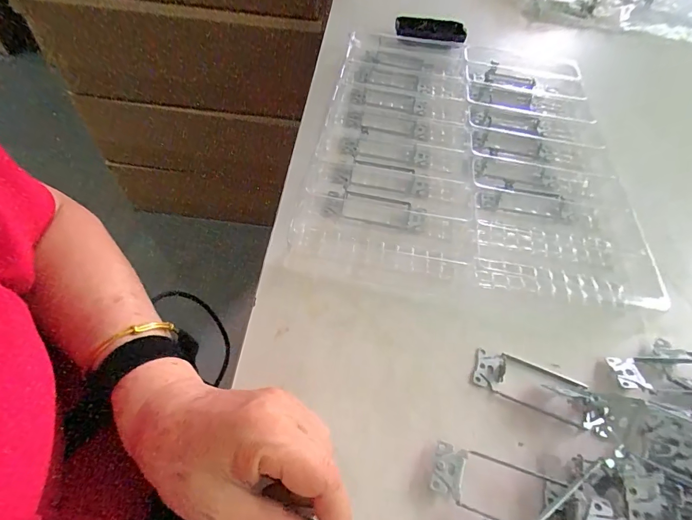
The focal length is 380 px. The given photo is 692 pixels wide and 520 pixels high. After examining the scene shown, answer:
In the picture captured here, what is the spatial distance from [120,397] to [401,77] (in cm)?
49.8

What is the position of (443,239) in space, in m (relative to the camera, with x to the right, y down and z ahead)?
(0.098, -0.020, 0.385)

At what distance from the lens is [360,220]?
38.9 cm

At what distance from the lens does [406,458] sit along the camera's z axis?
270 mm

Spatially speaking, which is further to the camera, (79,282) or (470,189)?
(470,189)

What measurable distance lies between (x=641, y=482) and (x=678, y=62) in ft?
2.603

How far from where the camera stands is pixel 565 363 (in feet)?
1.044

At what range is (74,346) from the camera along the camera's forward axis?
0.252 meters

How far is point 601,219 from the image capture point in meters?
0.405

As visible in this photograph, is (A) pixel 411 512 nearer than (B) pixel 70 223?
Yes

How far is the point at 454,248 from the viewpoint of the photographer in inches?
15.14

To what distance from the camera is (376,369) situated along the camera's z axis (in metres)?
0.308

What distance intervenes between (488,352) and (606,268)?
163 millimetres

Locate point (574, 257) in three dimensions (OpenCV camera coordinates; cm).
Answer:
(22.6, -0.2, 37.9)

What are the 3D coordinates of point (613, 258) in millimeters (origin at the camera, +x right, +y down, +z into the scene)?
(265, -1, 380)

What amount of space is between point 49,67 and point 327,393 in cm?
36.6

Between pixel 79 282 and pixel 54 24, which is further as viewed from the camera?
pixel 54 24

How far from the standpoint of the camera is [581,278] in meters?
0.367

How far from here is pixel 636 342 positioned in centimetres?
33.1

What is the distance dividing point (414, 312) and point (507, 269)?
105 mm

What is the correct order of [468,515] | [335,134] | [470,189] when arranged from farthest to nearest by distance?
[335,134] → [470,189] → [468,515]

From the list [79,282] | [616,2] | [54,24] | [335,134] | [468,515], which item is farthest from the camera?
[616,2]

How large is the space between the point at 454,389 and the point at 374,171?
0.797 ft
